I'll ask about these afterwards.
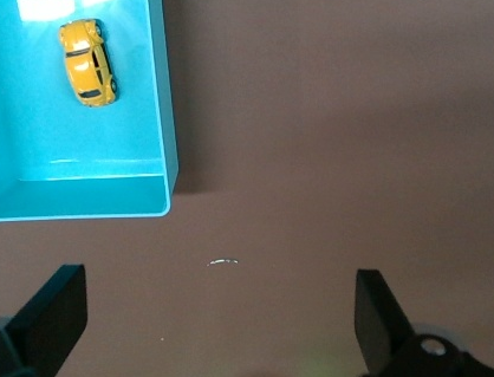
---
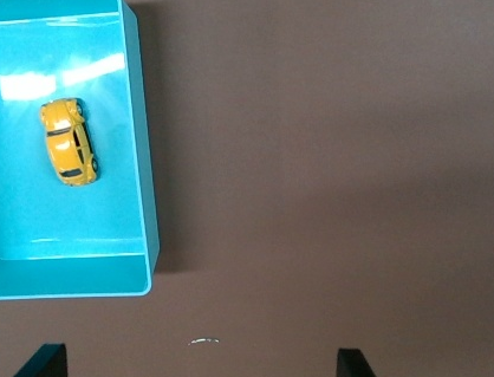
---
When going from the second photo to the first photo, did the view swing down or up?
Down

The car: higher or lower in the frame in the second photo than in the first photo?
Lower

